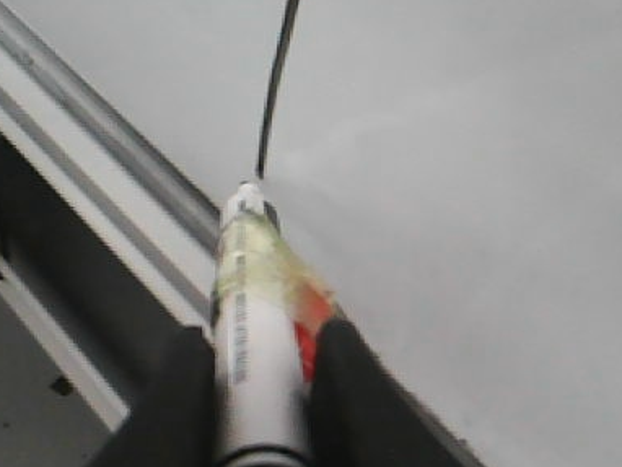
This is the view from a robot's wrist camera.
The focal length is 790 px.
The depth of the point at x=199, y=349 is 10.4 cm.
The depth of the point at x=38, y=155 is 39.6 cm.
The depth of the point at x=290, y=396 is 9.9 cm.
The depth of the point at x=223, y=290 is 13.0 cm.
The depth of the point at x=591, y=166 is 14.0 cm.
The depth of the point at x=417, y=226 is 18.6 cm.
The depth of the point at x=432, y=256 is 18.9 cm.
